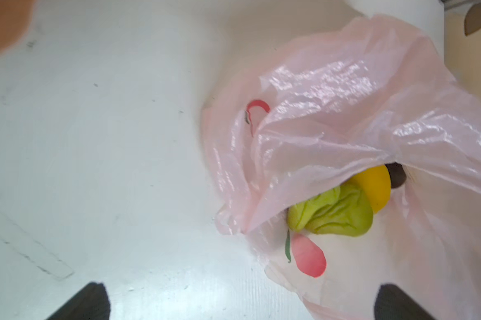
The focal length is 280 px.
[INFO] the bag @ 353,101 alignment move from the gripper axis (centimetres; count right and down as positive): 11, 0
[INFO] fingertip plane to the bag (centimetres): 19
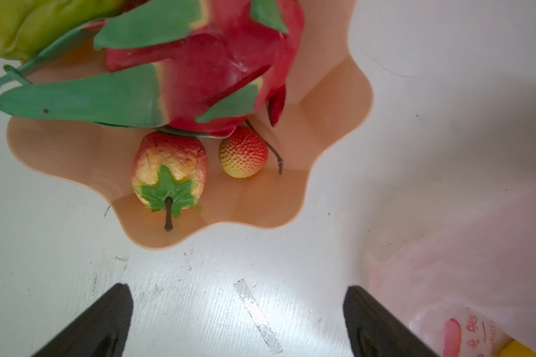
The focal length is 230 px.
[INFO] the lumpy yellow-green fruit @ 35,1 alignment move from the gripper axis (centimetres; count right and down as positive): -10, -11
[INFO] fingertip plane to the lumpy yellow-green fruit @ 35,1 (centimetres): 8
